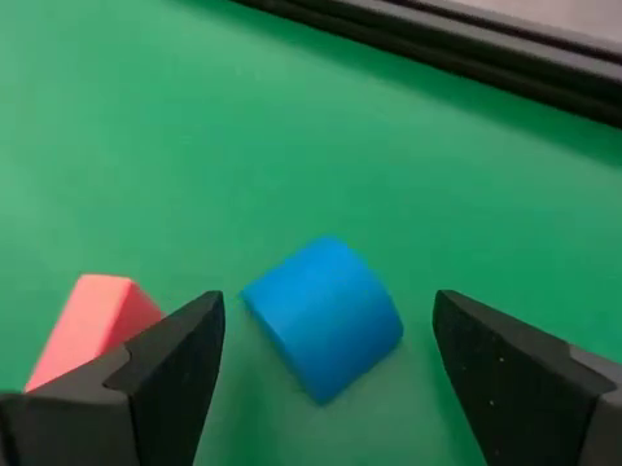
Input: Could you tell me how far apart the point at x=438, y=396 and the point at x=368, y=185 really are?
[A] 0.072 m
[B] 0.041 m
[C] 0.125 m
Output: [A] 0.072 m
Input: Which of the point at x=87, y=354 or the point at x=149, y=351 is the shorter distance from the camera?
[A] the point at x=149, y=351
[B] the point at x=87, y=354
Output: [A] the point at x=149, y=351
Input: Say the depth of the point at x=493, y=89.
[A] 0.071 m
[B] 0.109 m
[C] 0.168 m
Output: [C] 0.168 m
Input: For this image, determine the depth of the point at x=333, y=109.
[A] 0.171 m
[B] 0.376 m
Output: [A] 0.171 m
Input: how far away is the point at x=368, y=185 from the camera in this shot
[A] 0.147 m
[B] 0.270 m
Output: [A] 0.147 m
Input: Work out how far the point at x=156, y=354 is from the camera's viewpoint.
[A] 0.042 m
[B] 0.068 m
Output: [B] 0.068 m
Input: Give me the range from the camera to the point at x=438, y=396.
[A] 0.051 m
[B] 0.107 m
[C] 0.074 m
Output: [B] 0.107 m
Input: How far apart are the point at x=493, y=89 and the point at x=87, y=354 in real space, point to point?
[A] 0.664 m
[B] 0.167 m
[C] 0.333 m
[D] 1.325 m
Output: [B] 0.167 m
